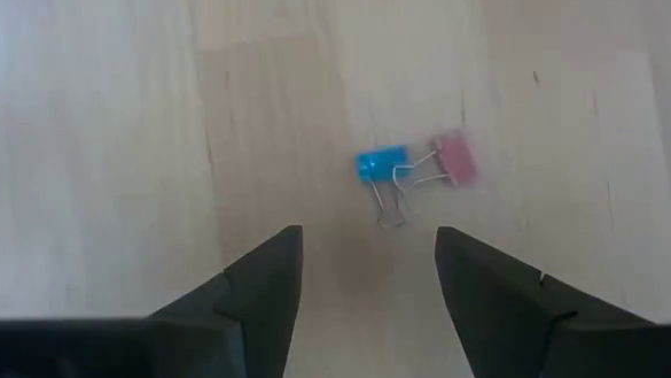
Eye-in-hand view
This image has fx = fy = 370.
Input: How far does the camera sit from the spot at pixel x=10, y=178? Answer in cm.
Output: 12.7 cm
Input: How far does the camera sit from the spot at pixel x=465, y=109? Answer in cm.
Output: 11.5 cm
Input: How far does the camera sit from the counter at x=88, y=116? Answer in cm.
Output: 12.5 cm
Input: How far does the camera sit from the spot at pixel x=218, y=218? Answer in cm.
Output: 12.1 cm
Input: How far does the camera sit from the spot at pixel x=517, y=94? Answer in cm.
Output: 11.4 cm
